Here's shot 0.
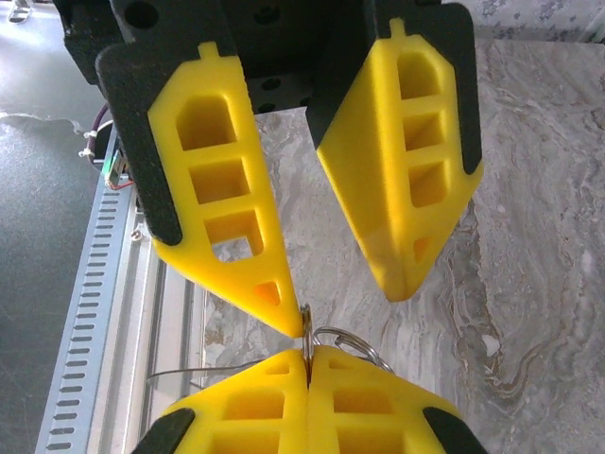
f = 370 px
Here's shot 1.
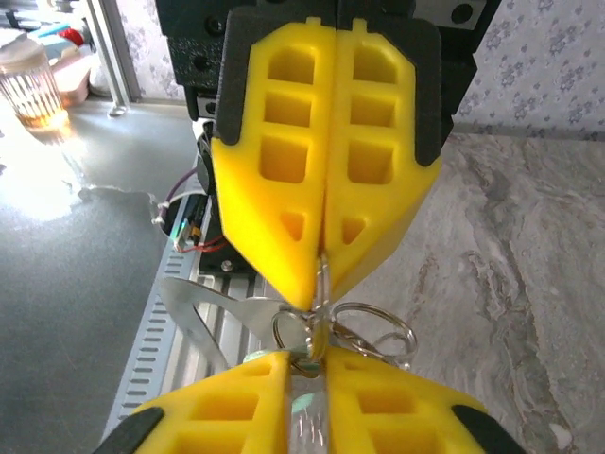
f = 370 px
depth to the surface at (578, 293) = 46 centimetres
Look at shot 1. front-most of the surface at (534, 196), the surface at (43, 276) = the surface at (43, 276)
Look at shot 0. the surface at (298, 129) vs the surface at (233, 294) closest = the surface at (233, 294)
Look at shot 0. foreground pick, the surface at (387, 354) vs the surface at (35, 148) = the surface at (387, 354)
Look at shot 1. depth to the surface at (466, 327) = 42 centimetres
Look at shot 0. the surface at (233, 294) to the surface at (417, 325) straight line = 34 centimetres
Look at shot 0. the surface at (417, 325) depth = 38 centimetres
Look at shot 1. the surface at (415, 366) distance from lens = 38 centimetres
